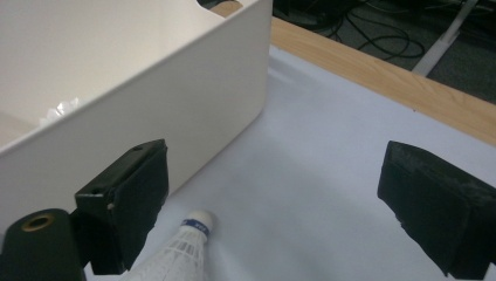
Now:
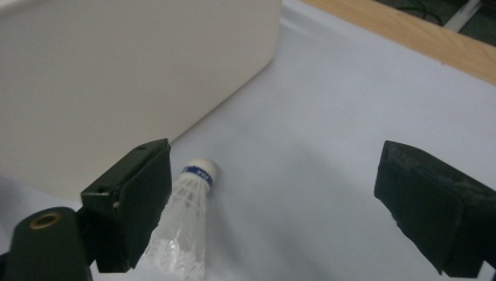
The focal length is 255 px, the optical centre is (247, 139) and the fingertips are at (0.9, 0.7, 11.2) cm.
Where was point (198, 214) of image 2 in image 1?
[196, 266]
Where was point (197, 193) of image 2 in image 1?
[195, 245]
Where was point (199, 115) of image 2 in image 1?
[196, 169]
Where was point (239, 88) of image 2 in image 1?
[233, 140]
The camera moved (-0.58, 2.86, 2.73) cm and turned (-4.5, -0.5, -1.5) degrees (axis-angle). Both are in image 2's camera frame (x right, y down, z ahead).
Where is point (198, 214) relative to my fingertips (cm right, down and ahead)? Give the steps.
Match in image 1: (196, 266)
Lens distortion: small
Without the rotation = (196, 266) rotated by (4.5, 0.5, 1.5) degrees = (197, 240)
Disparity in y = 240 − 214 = 26 px
Pixels from centre = 240 − 139 = 101 px
Depth = (focal length × move down − pixels from centre × move ahead) ÷ disparity = (255 × 2.86 − 101 × 2.73) ÷ 26 = (729.3 − 275.73) ÷ 26 = 453.57 ÷ 26 = 17.4 cm
Right of the camera = (x − centre x) × depth ÷ focal length = (198 − 247) × 17.4 ÷ 255 = -3.3 cm
Down from the camera = (y − centre y) × depth ÷ focal length = (214 − 139) × 17.4 ÷ 255 = 5.1 cm
Offset = (right, down, depth) − fingertips = (-3.3, 5.1, 17.4) − (0.9, 0.7, 11.2) = (-4.2, 4.4, 6.2) cm
Is that point where the fingertips would close? no
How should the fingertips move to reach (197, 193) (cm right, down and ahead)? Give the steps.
Match in image 1: (195, 245)
Lens distortion: small
Without the rotation = (195, 245) rotated by (4.5, 0.5, 1.5) degrees = (196, 221)
Disparity in y = 221 − 193 = 28 px
Pixels from centre = 221 − 139 = 82 px
Depth = (focal length × move down − pixels from centre × move ahead) ÷ disparity = (255 × 2.86 − 82 × 2.73) ÷ 28 = (729.3 − 223.86) ÷ 28 = 505.44 ÷ 28 = 18.1 cm
Right of the camera = (x − centre x) × depth ÷ focal length = (197 − 247) × 18.1 ÷ 255 = -3.5 cm
Down from the camera = (y − centre y) × depth ÷ focal length = (193 − 139) × 18.1 ÷ 255 = 3.8 cm
Offset = (right, down, depth) − fingertips = (-3.5, 3.8, 18.1) − (0.9, 0.7, 11.2) = (-4.4, 3.1, 6.9) cm
Is that point where the fingertips would close? no
